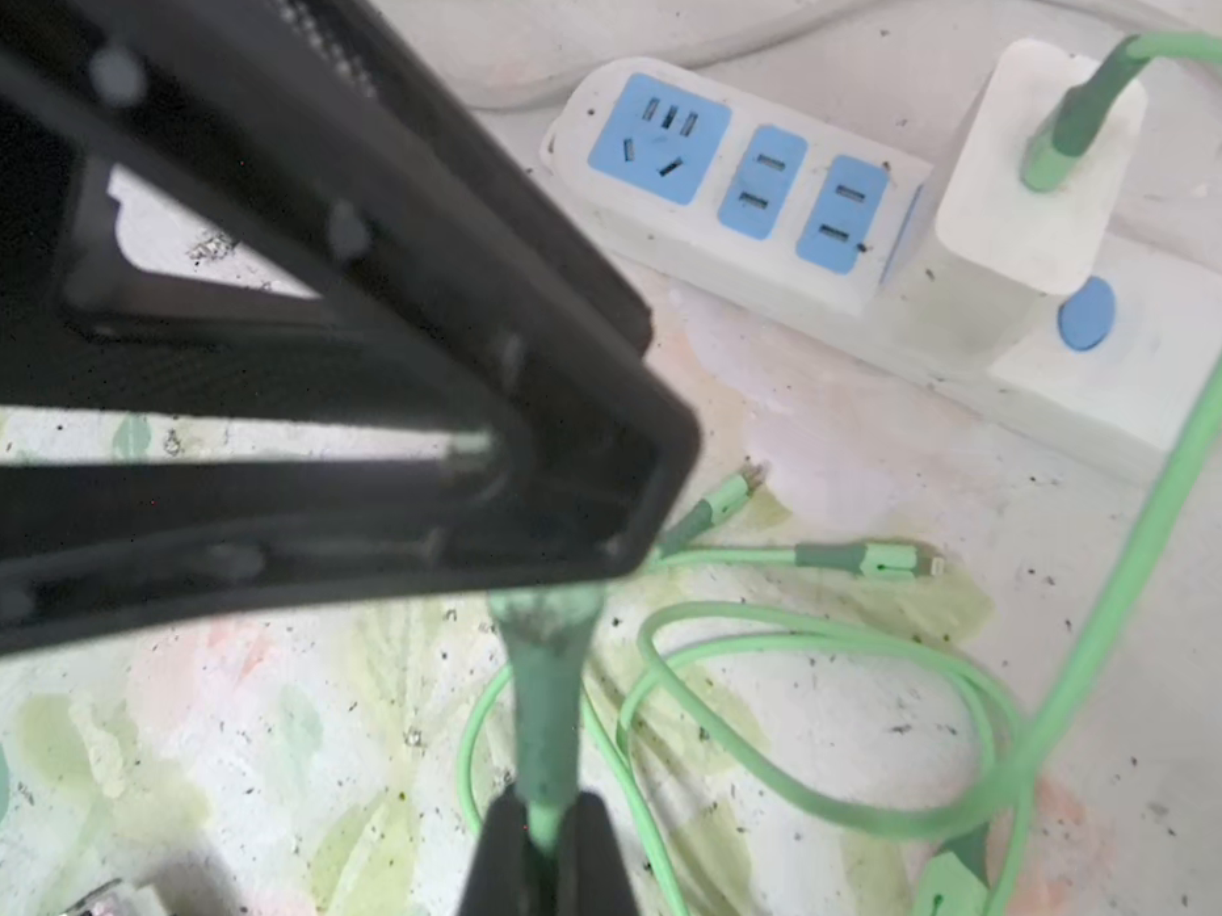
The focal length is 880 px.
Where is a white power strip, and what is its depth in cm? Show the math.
Location: (708, 179)
Edge pixels: (566, 106), (1199, 388)
Span in the image = √((1199 - 566)² + (388 - 106)²) = 693 px
Real span ≈ 18.4 cm
Depth = focal length × real span / span in the image = 880 × 18.4 / 693 = 23.4 cm
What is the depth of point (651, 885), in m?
0.23
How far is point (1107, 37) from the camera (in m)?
0.29
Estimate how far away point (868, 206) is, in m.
0.25
